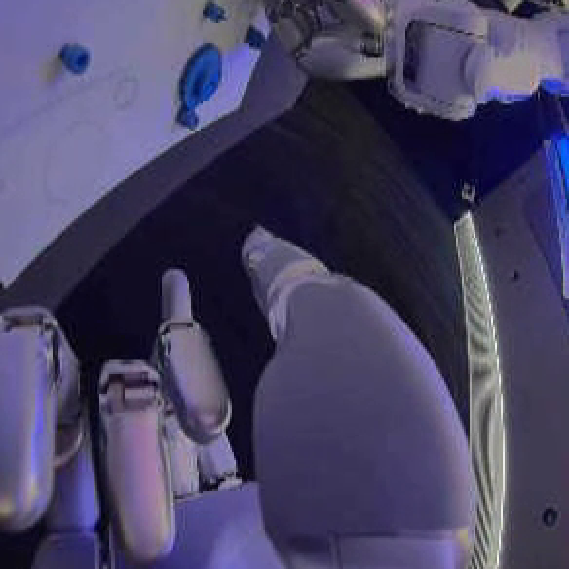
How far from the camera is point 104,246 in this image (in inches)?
11.24

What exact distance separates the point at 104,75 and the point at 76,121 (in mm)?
34

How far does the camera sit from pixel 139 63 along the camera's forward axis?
0.546 feet

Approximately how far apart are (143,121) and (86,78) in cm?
9.4

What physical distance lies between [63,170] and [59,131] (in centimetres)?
3.2

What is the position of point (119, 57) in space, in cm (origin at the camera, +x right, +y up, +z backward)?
(-11.0, 13.8, -14.2)

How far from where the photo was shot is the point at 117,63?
0.14 meters

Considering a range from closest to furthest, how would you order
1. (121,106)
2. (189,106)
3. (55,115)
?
(55,115), (121,106), (189,106)

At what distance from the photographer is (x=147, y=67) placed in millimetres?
177

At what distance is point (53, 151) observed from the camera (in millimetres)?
132

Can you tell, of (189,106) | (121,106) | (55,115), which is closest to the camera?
(55,115)

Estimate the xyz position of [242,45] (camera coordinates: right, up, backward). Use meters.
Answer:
(-0.044, 0.251, -0.292)

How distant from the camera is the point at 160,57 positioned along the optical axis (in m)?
0.18

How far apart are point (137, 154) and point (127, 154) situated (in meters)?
0.02

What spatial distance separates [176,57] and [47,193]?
151 mm

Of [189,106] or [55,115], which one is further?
[189,106]

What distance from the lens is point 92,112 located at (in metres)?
0.15

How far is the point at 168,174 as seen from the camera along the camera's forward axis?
353mm

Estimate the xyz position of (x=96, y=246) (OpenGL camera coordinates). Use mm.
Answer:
(-229, 46, -270)

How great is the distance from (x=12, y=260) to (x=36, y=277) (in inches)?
2.10

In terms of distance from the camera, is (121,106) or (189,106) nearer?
(121,106)

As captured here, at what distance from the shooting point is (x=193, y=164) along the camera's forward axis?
418mm
